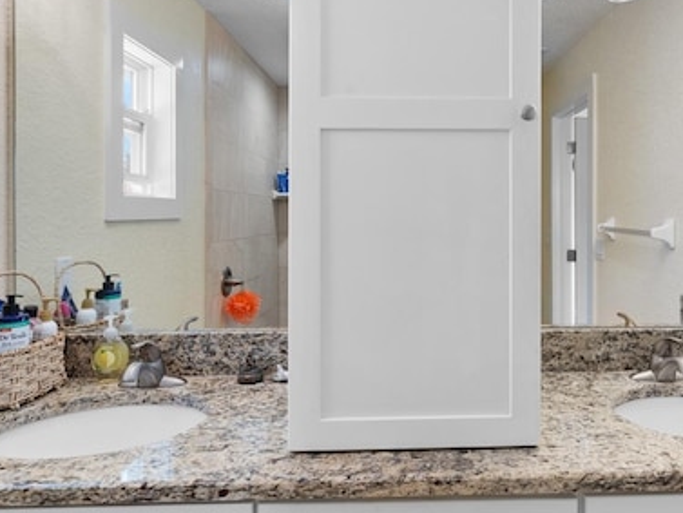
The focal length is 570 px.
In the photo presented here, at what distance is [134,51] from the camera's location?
1591 mm

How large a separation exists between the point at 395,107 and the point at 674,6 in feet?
3.45

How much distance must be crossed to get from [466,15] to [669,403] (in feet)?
3.39

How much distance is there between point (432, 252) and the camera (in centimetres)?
99

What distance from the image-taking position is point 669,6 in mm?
1434

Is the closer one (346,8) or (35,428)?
(346,8)

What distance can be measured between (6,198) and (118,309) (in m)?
0.40

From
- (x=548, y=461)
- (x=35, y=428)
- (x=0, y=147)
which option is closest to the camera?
(x=548, y=461)

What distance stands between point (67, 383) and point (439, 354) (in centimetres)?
102

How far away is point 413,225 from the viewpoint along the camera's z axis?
3.24 ft

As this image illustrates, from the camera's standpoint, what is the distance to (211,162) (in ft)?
5.19

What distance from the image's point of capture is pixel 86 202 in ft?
5.33

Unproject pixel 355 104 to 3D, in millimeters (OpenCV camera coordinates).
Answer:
(28, -267, 980)

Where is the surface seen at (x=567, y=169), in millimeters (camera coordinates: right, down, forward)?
(626, -240, 1478)

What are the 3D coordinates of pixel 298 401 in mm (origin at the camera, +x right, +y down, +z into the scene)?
(-69, 248, 1019)

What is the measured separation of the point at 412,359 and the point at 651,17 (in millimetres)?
1206

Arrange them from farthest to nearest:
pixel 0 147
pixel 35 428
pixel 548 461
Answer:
pixel 0 147, pixel 35 428, pixel 548 461

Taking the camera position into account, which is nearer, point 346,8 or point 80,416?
point 346,8

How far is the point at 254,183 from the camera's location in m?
1.54

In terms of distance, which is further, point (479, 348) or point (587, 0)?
point (587, 0)

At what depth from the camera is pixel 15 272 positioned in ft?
4.79

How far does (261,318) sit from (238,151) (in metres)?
0.45

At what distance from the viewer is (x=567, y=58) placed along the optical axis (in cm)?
142
